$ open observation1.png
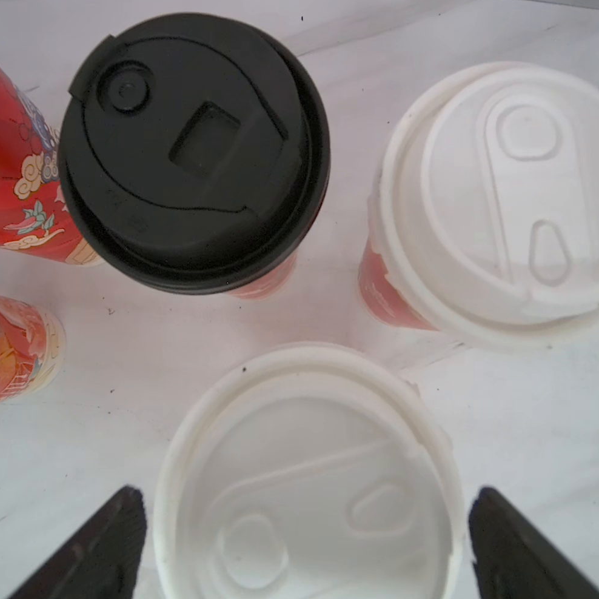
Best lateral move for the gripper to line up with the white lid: right.
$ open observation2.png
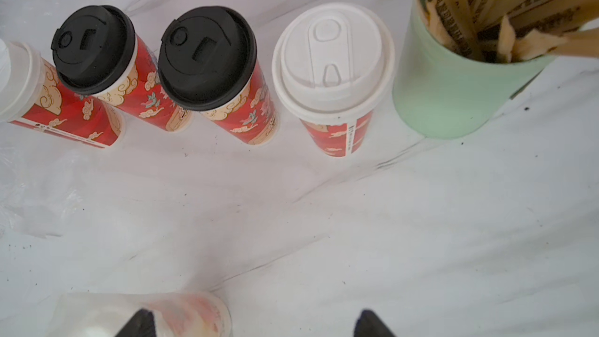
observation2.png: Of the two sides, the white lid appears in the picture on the left.
